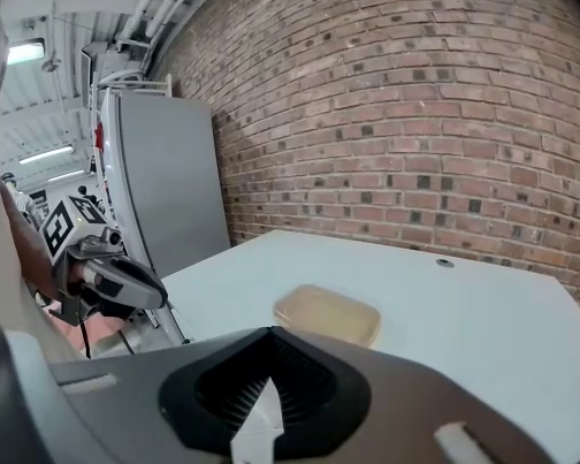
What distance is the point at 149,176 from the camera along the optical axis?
62.7 cm

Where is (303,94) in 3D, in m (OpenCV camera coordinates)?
(0.064, -0.564, 0.620)

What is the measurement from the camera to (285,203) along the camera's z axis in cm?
82.8

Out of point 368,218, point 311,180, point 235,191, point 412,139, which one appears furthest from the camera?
point 235,191

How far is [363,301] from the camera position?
13.65 inches

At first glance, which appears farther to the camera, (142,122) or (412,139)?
(142,122)

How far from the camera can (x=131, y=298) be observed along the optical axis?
5.96 inches

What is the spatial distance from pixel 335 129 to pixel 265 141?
1.144 feet

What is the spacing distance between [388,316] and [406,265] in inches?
9.17

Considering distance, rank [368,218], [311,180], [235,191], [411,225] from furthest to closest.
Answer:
[235,191], [311,180], [368,218], [411,225]

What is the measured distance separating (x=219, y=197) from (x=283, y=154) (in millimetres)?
477

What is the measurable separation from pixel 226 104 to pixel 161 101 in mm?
367

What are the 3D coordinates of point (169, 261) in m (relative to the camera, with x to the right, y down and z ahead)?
(-0.599, 0.145, 0.741)

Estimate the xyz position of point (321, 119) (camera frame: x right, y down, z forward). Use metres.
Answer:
(0.128, -0.439, 0.617)

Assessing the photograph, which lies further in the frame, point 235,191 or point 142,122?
point 235,191

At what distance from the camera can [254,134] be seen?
31.93 inches

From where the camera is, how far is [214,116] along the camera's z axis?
935 millimetres

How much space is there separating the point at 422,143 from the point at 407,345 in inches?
22.53

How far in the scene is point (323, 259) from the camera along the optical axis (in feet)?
1.80

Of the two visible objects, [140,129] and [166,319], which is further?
[166,319]

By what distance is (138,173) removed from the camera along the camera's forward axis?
58.5cm

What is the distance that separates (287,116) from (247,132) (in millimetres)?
250

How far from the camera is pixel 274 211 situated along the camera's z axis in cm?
87.9
